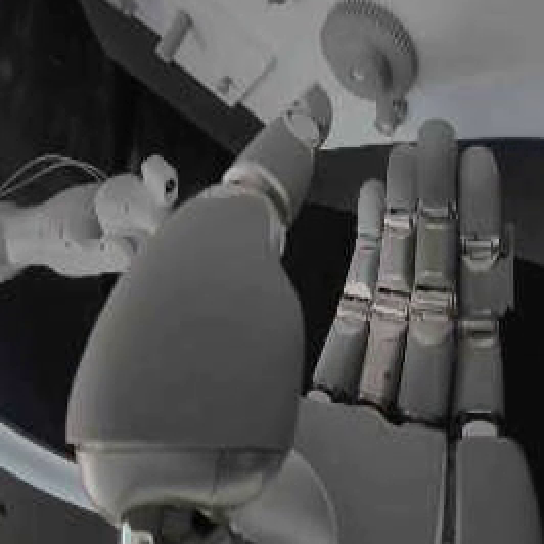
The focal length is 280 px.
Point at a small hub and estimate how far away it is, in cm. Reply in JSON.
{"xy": [371, 50], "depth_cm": 13.3}
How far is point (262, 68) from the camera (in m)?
0.227
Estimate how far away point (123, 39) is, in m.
0.384
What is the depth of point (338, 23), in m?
0.134
